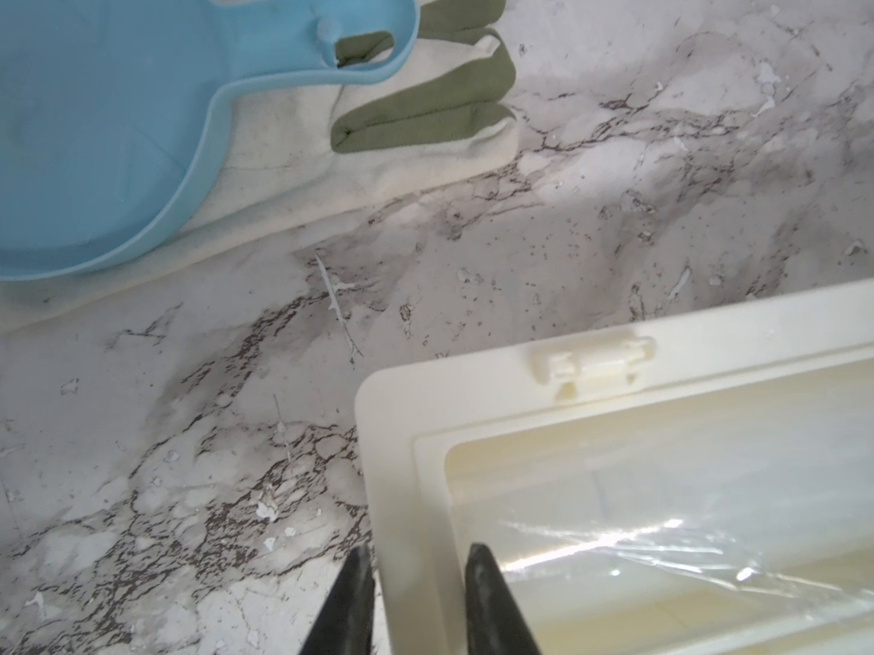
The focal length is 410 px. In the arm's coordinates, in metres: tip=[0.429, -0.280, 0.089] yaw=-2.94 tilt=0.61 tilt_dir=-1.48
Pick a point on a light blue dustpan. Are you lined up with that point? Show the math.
Light blue dustpan: at (81, 73)
Where the gripper would land if lowered vertically: (409, 562)
Offset right in the image ~ -0.129 m
Offset up in the image ~ 0.158 m
Image right, in the arm's axes = (cos(yaw), sin(yaw)) = (cos(-2.94), sin(-2.94)) = (-0.980, -0.200)
Image up, in the arm's axes = (-sin(yaw), cos(yaw)) = (0.200, -0.980)
Move = offset right * image right + offset up * image up = -0.129 * (-0.980, -0.200) + 0.158 * (0.200, -0.980) = (0.158, -0.129) m
New position = tip + move = (0.429, -0.280) + (0.158, -0.129) = (0.587, -0.409) m
Distance to move = sqrt(0.158**2 + (-0.129)**2) = 0.204 m
Lined up (within 0.02 m)? 0.204 >= 0.02, so no
